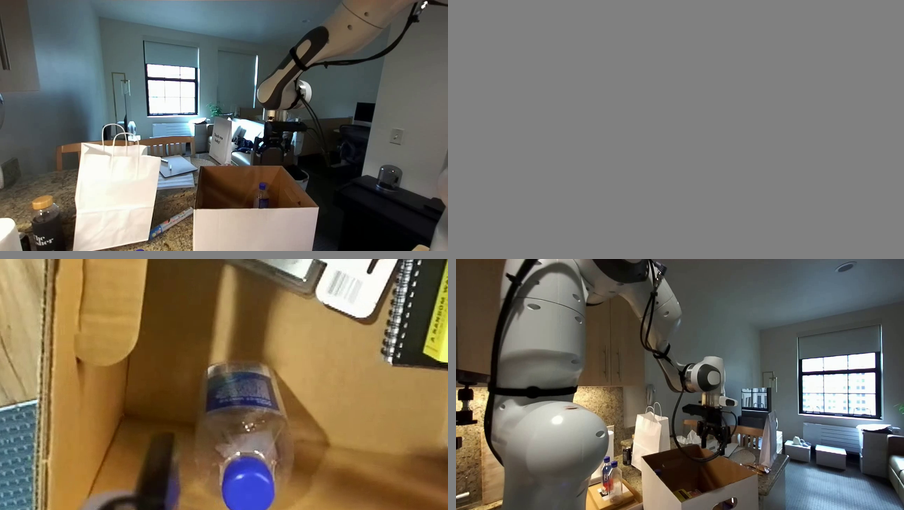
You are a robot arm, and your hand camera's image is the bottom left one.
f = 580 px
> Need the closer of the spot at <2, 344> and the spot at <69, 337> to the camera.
The spot at <69, 337>
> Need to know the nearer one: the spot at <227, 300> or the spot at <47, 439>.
The spot at <47, 439>
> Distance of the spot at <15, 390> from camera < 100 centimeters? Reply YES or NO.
NO
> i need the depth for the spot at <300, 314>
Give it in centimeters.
~47.9 centimeters
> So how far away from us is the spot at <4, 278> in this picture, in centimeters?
~134.9 centimeters
